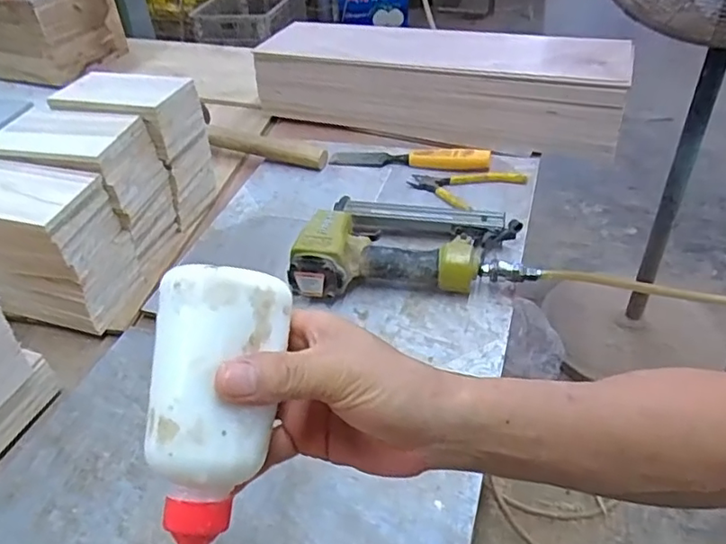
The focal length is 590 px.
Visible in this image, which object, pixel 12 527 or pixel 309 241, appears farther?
pixel 309 241

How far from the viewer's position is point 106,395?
0.578m

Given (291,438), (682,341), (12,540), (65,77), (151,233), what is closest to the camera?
(291,438)

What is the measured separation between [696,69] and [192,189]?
7.702 ft

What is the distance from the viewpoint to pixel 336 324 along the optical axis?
11.86 inches

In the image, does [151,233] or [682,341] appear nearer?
[151,233]

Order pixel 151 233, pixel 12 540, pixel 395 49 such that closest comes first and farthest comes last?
pixel 12 540
pixel 151 233
pixel 395 49

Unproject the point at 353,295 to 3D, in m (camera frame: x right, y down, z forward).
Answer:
(-0.011, 0.025, 0.650)

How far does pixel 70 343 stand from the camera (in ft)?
2.157

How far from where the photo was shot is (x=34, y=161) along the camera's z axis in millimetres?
615

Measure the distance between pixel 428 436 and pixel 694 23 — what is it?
117.8cm

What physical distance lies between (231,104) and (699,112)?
85.1cm

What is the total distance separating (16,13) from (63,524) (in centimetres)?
103.9

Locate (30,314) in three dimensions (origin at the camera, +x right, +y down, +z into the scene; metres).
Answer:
(-0.374, 0.047, 0.656)

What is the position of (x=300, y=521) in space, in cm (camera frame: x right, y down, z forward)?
(-4.9, 19.6, 46.9)

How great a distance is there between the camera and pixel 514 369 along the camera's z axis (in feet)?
4.436

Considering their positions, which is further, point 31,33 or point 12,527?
point 31,33

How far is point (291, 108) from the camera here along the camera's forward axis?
3.171 feet

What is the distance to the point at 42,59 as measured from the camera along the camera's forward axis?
1.137m

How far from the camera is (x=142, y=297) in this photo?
2.283 feet

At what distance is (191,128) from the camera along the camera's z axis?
0.729 meters

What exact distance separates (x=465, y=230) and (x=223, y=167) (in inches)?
15.93

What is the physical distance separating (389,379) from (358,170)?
0.611 metres
